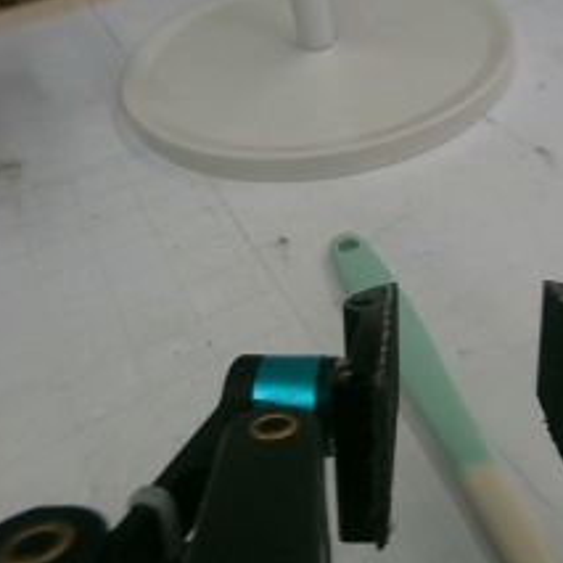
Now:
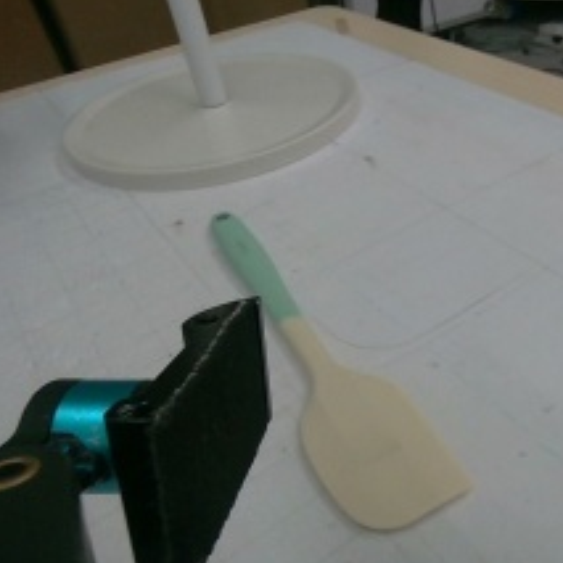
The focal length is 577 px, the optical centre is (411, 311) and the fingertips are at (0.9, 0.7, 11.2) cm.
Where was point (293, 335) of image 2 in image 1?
[482, 494]
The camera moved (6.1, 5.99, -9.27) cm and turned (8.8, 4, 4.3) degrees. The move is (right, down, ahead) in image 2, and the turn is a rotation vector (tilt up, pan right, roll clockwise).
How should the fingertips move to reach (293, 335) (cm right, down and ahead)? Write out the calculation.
In image 1: (482, 494)
Lens distortion: small
Without the rotation = (482, 494) rotated by (-8.8, -4, -4.3) degrees = (462, 591)
Parallax in y = 591 - 335 = 256 px
Pixels from centre = 591 - 311 = 280 px
Depth = (focal length · move down - pixels from centre · move ahead) / parallax = (577 · 5.99 - 280 · (-9.27)) / 256 = (3456.23 - (-2595.6)) / 256 = 6051.83 / 256 = 23.6 cm
Right of the camera = (x - centre x) · depth / focal length = (293 - 411) · 23.6 / 577 = -4.8 cm
Down from the camera = (y - centre y) · depth / focal length = (335 - 311) · 23.6 / 577 = 1.0 cm
Offset = (right, down, depth) - fingertips = (-4.8, 1.0, 23.6) - (0.9, 0.7, 11.2) = (-5.7, 0.3, 12.4) cm
Between the fingers? no
